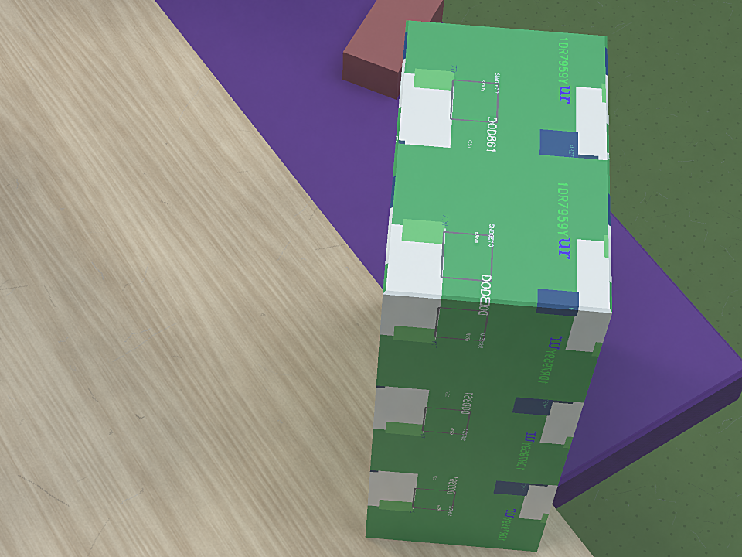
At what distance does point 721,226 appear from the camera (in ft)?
5.315

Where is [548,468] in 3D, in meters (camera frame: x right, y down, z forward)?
(0.057, 0.061, 0.468)

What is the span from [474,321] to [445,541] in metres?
0.146

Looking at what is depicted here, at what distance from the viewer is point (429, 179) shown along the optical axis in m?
0.413

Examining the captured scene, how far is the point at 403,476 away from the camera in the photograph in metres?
0.481

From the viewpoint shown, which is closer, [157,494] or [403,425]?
[403,425]

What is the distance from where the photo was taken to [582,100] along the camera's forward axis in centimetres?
43.1

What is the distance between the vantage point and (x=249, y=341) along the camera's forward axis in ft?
1.866

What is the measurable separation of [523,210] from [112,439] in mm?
209

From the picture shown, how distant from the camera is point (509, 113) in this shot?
42.8 centimetres

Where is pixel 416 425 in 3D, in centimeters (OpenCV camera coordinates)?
(1.4, 4.5, 45.2)

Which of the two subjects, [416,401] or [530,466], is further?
[530,466]

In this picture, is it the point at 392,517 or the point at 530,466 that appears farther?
the point at 392,517

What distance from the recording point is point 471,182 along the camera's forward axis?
1.354 ft

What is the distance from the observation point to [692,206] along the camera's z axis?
1634 mm

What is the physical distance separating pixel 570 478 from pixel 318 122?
0.637ft

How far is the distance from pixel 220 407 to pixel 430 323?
171mm

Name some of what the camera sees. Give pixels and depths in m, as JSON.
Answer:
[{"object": "block", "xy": [385, 43], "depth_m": 0.638}]
